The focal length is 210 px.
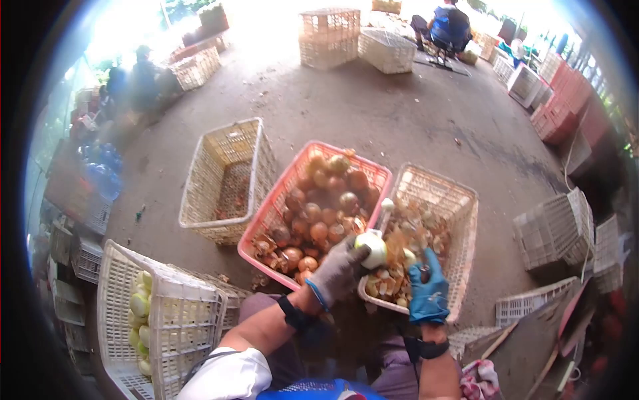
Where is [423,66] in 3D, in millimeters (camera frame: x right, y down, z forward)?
(892, -1447, 1611)

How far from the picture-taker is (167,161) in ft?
3.704

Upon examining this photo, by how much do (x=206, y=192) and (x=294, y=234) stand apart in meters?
0.511

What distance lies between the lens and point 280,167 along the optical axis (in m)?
1.065

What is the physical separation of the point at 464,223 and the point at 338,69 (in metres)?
1.513

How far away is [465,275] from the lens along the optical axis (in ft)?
1.840

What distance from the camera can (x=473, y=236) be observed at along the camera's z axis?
0.621 meters

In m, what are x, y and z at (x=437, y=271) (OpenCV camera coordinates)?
(0.191, 0.124, 0.347)

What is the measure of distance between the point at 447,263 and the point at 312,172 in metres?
0.678

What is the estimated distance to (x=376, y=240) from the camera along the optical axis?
376 millimetres

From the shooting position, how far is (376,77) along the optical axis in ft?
4.711

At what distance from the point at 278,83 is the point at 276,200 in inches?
48.40

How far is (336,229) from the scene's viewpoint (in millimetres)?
735

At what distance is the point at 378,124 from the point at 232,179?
0.923 m

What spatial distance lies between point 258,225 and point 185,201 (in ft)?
1.212

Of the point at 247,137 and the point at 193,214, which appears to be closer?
the point at 193,214

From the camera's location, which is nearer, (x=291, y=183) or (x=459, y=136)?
(x=291, y=183)

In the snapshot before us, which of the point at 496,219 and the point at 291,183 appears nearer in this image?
the point at 291,183

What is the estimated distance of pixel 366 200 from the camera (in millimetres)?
779

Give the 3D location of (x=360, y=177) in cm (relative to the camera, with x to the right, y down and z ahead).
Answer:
(8.4, -10.6, 75.1)

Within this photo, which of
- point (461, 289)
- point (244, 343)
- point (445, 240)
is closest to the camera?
point (244, 343)

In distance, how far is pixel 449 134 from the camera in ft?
3.881

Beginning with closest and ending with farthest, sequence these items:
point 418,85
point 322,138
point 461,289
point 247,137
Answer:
point 461,289
point 247,137
point 322,138
point 418,85
